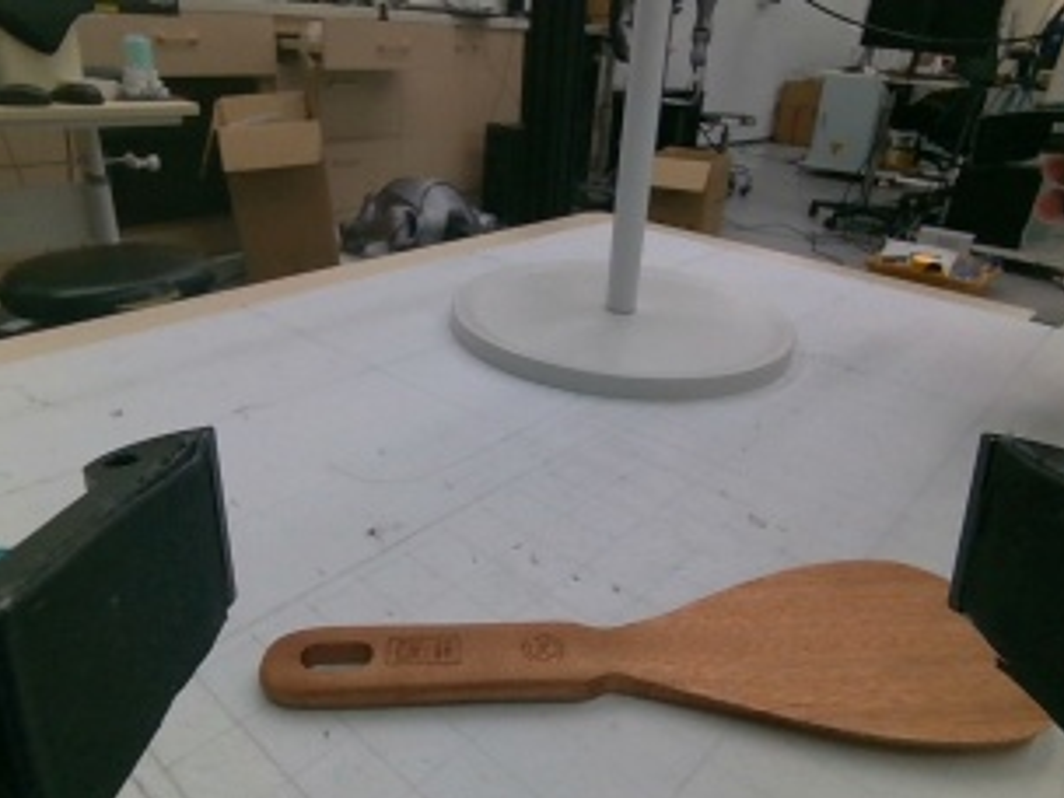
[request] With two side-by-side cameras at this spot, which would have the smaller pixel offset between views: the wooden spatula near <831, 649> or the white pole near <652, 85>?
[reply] the white pole
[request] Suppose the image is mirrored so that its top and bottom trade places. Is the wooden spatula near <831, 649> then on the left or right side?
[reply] right
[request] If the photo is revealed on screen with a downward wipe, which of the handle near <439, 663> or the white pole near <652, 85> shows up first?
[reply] the white pole
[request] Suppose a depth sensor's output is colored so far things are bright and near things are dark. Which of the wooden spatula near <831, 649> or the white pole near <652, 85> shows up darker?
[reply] the wooden spatula
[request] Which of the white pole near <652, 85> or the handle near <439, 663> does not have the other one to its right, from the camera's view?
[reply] the white pole
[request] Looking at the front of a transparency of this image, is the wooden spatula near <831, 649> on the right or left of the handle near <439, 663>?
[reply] right
